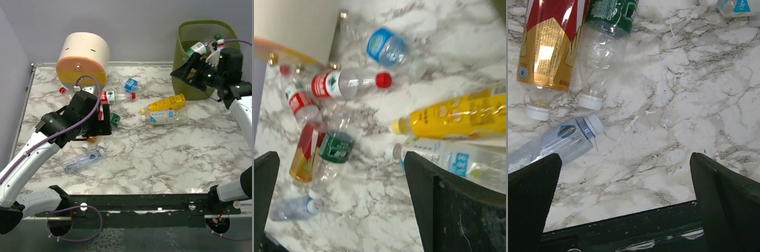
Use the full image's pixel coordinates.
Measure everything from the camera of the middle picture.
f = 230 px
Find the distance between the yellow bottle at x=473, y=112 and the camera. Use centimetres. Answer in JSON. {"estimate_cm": 32.2}
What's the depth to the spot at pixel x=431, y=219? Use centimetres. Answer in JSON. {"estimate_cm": 10.5}
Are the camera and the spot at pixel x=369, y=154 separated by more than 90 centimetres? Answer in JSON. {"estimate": false}
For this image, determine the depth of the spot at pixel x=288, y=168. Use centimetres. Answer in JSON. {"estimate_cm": 64.3}
